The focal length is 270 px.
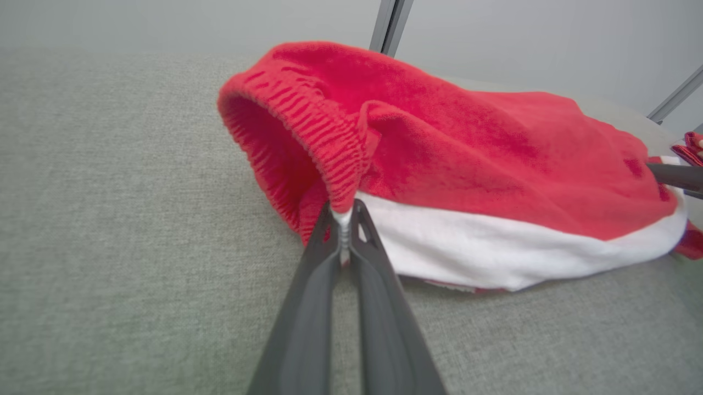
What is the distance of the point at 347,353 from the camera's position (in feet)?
0.34

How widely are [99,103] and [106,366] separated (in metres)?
0.17

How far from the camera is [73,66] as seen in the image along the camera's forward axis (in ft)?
0.69

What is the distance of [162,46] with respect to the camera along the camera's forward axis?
0.50m

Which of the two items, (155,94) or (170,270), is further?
(155,94)

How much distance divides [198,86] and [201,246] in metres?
0.15

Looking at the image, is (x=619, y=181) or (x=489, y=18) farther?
(x=489, y=18)

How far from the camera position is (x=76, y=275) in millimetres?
102

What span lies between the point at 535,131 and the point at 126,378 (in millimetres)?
208

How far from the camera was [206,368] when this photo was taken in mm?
92

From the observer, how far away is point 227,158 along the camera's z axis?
159 millimetres

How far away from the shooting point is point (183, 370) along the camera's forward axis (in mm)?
90

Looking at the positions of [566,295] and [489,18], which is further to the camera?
[489,18]

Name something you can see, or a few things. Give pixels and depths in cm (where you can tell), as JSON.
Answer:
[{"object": "cloth", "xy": [466, 142]}, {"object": "elastic waistband", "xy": [343, 206], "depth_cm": 8.9}]

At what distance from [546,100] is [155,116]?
0.912ft

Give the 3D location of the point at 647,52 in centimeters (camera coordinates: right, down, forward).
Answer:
(82.9, -37.9, 70.3)

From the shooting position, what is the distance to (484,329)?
122mm

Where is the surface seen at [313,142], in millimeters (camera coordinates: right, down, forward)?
(-11, -13, 81)
